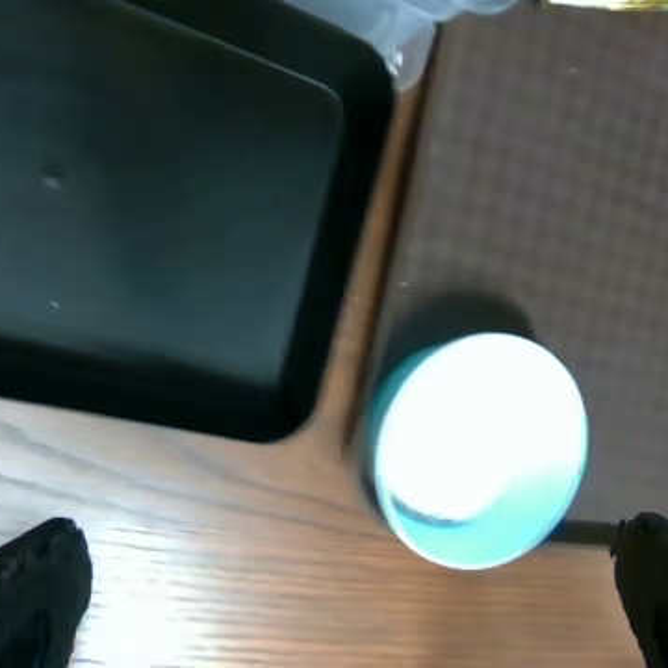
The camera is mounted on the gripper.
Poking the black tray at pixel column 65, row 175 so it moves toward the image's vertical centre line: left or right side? Left
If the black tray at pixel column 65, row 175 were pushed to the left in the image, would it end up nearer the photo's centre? No
